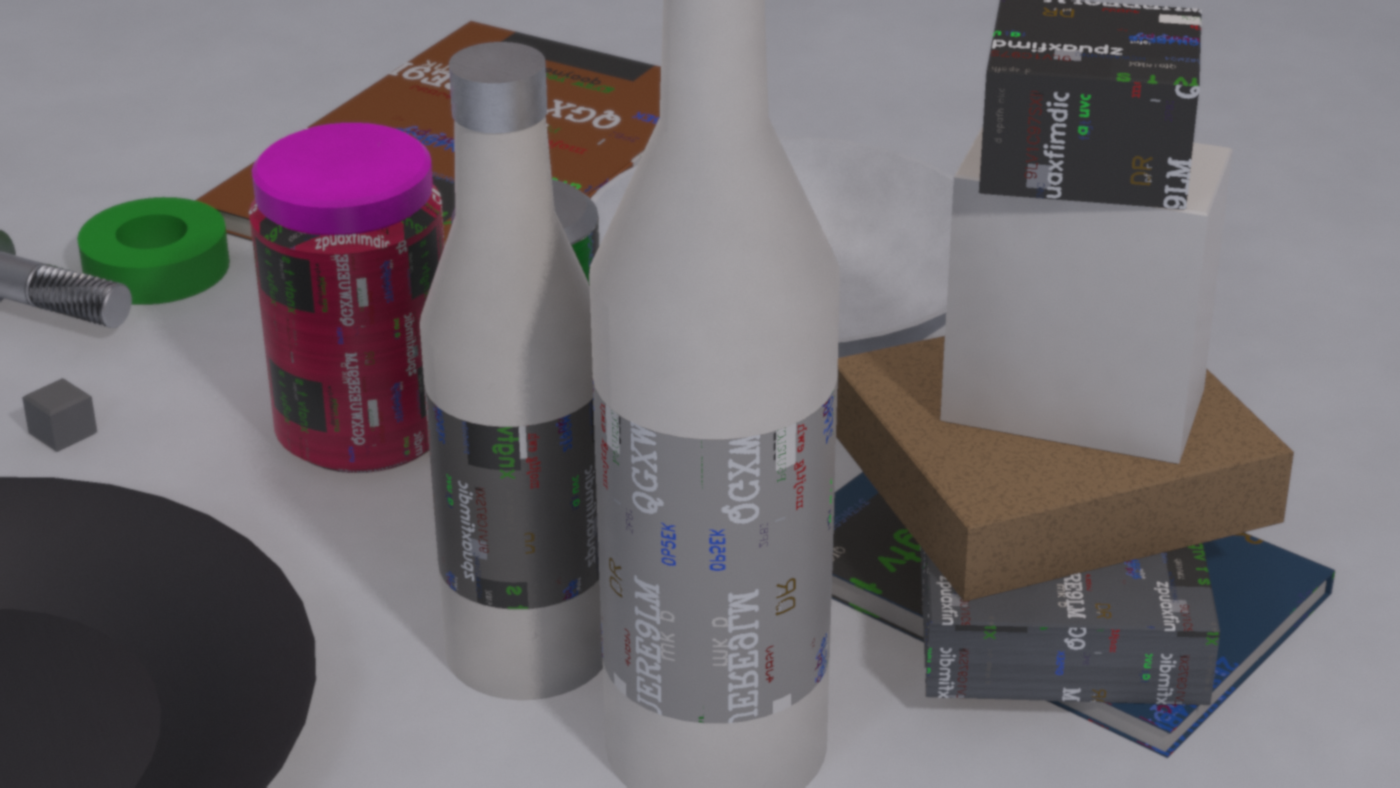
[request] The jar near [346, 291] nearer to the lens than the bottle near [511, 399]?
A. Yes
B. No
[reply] B.
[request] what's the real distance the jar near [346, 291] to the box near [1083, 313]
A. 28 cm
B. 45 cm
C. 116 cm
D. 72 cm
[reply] A.
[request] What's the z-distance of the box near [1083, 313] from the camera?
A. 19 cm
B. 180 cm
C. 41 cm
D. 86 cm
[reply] D.
